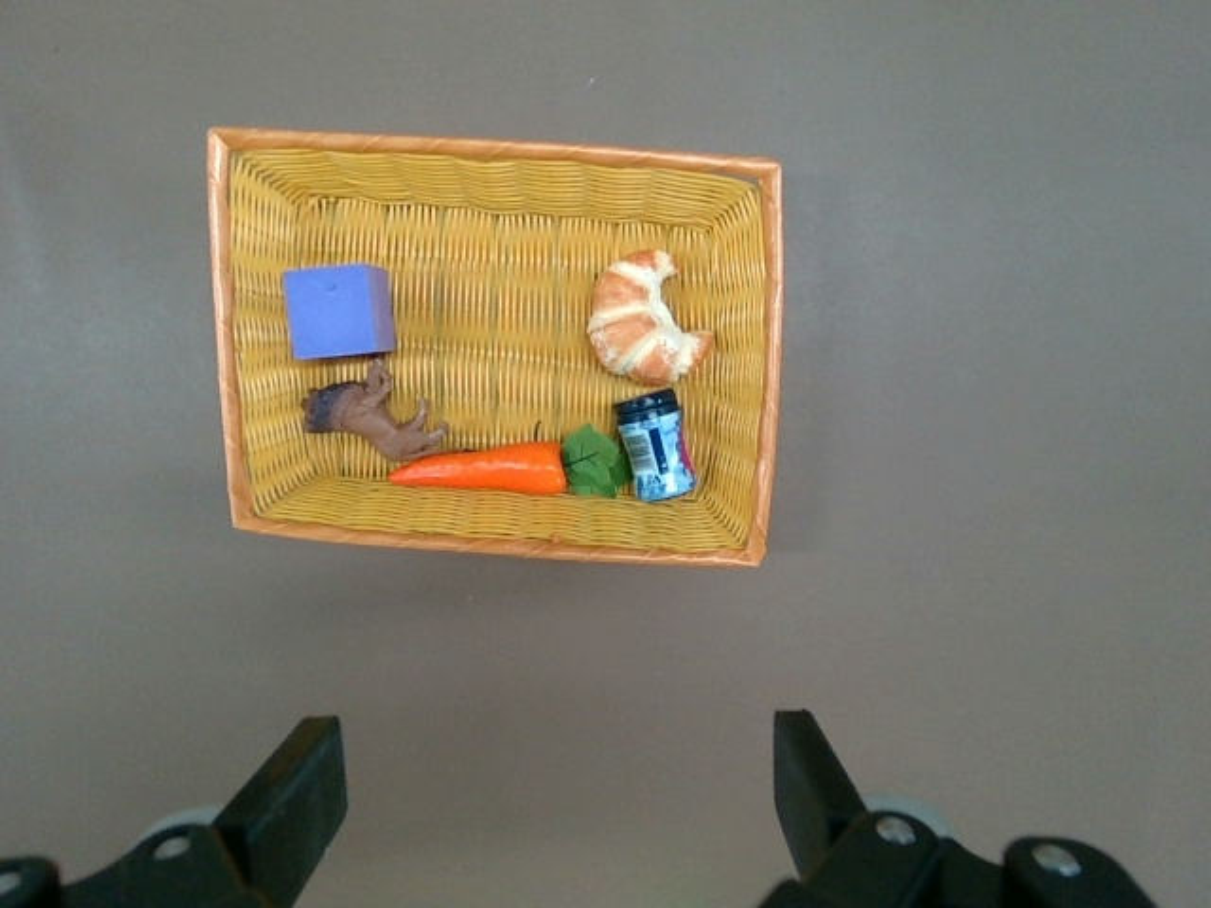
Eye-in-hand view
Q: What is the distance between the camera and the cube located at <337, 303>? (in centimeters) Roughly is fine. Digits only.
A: 51
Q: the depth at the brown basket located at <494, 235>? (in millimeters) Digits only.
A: 567
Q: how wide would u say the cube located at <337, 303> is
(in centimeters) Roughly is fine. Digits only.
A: 7
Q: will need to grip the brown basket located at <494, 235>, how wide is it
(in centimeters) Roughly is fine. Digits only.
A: 40
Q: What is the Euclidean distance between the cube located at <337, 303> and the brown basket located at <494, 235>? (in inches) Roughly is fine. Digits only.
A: 5
